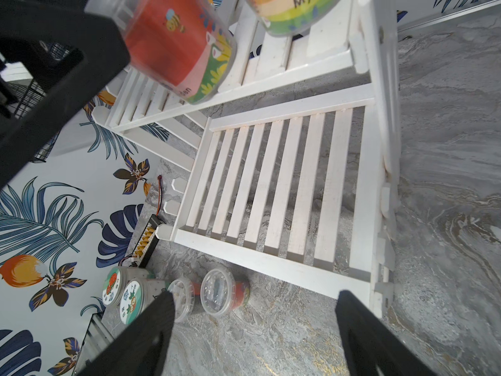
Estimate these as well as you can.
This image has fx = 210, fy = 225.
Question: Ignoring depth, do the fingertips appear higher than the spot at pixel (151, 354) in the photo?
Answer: Yes.

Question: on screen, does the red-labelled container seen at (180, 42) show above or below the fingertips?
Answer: In the image, the red-labelled container seen at (180, 42) is above the fingertips.

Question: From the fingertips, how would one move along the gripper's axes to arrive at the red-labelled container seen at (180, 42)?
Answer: Move the gripper 4.5 cm left, 10.1 cm up and 7.8 cm forward.

